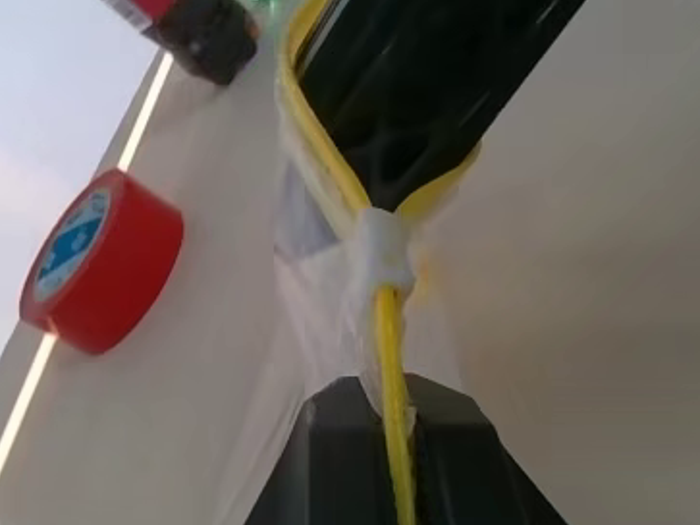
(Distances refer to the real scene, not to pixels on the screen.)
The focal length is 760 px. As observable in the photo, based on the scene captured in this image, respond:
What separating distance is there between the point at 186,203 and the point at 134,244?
6.1 centimetres

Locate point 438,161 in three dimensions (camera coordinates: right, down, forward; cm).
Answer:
(1.2, -1.3, 10.6)

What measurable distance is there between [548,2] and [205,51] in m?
0.440

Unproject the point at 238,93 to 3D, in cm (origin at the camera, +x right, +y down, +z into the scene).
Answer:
(-7.4, -11.1, 51.5)

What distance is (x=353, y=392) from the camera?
82 millimetres

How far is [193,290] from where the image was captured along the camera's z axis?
0.403 m

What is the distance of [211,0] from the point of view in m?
0.501

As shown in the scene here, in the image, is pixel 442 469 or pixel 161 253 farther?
pixel 161 253

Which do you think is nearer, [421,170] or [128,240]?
[421,170]

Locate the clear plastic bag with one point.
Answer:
[346,282]

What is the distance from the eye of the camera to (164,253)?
0.439m

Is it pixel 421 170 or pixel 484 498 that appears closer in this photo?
pixel 484 498

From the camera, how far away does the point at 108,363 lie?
0.433 metres

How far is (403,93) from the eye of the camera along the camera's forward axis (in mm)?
104

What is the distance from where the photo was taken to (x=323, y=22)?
112 millimetres

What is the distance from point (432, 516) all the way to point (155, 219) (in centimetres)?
40.1

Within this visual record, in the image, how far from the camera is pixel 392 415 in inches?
2.93

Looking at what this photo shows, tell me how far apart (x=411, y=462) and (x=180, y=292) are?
1.174ft
